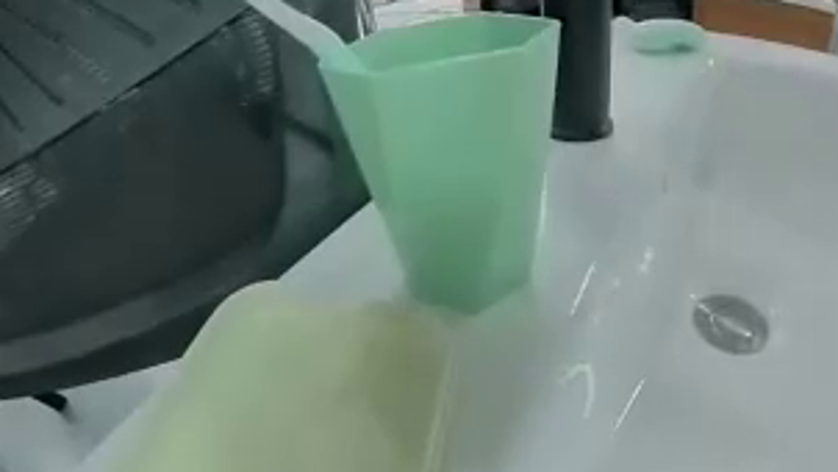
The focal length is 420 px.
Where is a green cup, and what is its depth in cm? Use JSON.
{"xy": [445, 104], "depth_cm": 10.1}
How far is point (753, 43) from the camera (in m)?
0.37
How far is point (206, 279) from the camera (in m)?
0.22
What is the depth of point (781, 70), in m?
0.31
